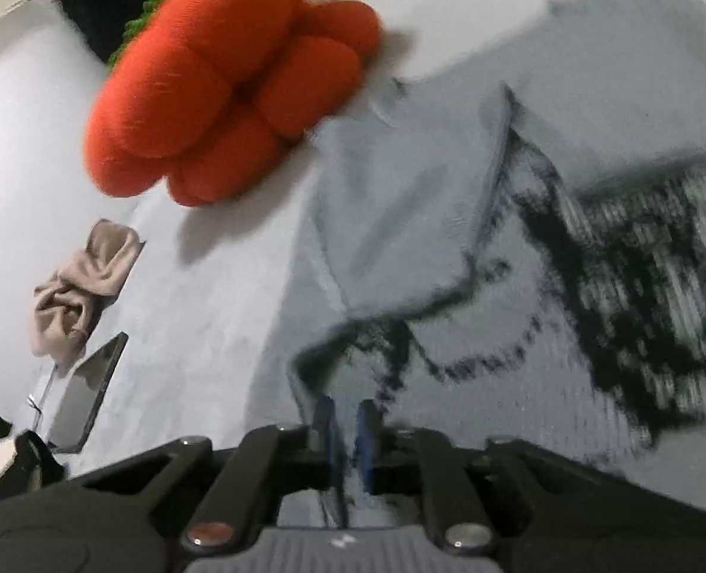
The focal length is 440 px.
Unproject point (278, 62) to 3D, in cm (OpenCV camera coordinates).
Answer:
(-7.4, -22.9, 40.5)

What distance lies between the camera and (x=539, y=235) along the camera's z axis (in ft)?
0.543

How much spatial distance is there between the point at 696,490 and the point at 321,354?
0.157m

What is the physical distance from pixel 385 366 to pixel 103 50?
2516 mm

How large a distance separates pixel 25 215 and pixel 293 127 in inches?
68.98

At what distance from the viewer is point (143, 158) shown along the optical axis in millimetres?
385

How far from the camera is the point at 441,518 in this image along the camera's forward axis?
0.200 feet

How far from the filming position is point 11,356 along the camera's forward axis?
4.441 feet

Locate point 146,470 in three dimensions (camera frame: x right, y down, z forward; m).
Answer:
(-0.039, 0.035, 0.073)

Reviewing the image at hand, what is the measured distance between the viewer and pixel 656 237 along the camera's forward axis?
128 mm

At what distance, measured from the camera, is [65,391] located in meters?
0.603

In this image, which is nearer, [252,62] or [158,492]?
[158,492]

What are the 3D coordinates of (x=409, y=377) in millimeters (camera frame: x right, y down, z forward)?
(22, 36, 171)

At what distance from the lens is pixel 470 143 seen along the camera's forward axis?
23.3 centimetres

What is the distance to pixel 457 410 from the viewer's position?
149 millimetres

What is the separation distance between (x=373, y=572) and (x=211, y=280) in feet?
1.227

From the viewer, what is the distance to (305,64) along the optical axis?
1.326ft

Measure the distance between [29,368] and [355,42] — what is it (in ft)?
5.661

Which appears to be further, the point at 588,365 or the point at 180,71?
the point at 180,71

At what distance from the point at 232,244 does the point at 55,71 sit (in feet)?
7.232

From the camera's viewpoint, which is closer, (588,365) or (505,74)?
(588,365)

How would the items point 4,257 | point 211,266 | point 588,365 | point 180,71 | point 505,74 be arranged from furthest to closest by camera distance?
1. point 4,257
2. point 211,266
3. point 180,71
4. point 505,74
5. point 588,365

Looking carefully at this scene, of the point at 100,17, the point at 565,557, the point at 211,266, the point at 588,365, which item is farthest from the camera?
the point at 100,17
